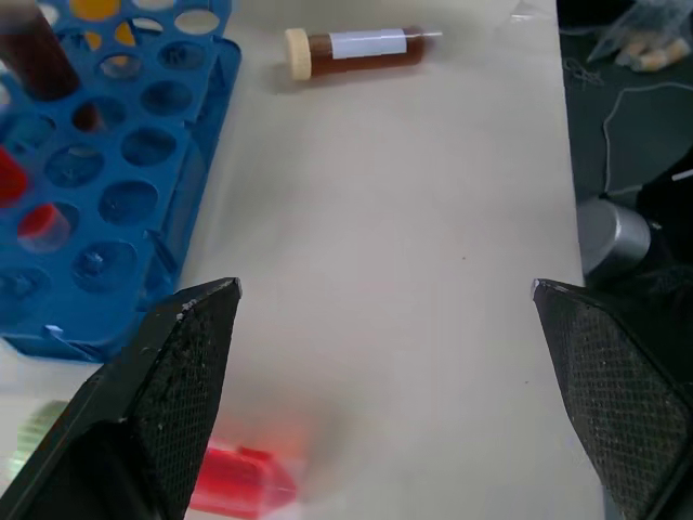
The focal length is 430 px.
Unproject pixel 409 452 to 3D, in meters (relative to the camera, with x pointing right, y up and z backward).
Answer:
(0.030, -0.090, -0.202)

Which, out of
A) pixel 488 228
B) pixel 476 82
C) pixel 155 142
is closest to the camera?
pixel 155 142

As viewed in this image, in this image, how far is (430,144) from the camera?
290 mm

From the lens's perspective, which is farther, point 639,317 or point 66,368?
point 66,368

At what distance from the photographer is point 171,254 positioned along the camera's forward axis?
0.707 ft

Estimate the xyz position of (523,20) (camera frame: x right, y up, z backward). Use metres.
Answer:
(0.153, 0.210, -0.365)

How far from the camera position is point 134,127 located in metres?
0.22

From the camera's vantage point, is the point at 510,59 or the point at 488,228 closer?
the point at 488,228

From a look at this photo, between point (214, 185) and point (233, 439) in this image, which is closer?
point (233, 439)

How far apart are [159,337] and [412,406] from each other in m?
0.17

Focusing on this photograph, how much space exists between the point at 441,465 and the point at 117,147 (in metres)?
0.22

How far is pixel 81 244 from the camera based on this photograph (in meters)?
0.19

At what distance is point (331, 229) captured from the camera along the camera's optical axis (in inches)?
9.99

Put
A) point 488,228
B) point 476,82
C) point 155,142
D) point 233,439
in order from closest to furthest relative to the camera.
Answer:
1. point 233,439
2. point 155,142
3. point 488,228
4. point 476,82

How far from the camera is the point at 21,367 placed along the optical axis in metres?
0.21

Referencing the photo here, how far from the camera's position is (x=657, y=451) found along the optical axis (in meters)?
0.06

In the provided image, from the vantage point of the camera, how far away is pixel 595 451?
78 mm

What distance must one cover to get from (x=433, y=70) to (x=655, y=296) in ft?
0.83

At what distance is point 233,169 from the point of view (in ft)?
0.88

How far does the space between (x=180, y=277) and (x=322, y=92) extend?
0.17 meters

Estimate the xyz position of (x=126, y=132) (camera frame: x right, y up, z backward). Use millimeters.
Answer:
(-114, 67, -220)

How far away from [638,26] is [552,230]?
4.176 feet

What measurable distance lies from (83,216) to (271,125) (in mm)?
135
